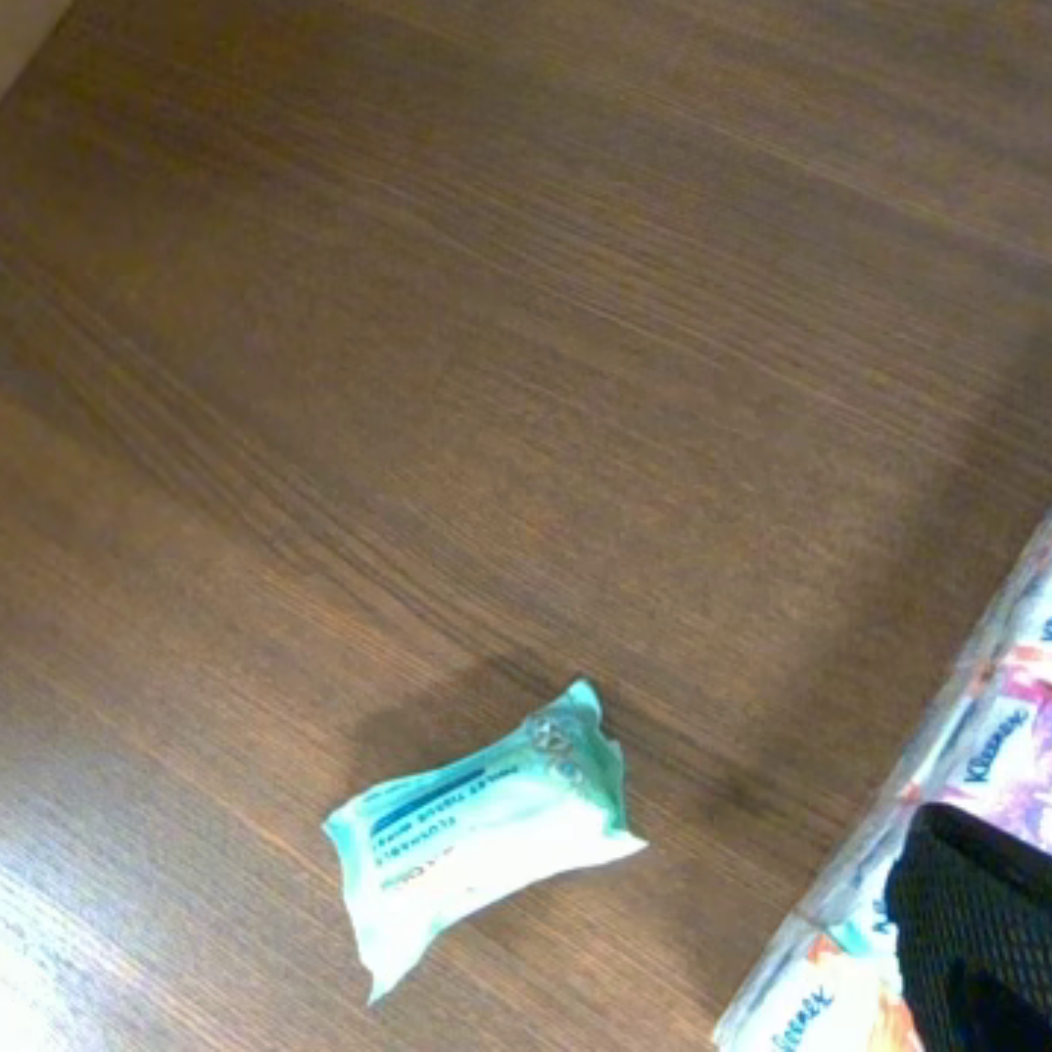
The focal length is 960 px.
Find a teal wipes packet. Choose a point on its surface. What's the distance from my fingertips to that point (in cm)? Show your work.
Where the fingertips would meet: at (424, 863), depth ≈ 9.5 cm
Teal wipes packet: at (468, 830), depth ≈ 34.4 cm
Forward = object depth - fingertip depth = 34.4 - 9.5 = 24.9 cm
Right of the fingertips ≈ 1.3 cm
Down from the fingertips ≈ 7.6 cm
Total distance = √(forward² + right² + down²) = √(24.9² + 1.3² + 7.6²) = 26.1 cm
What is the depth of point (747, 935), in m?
0.35
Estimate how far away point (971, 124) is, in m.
0.43
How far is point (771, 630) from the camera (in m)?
0.38
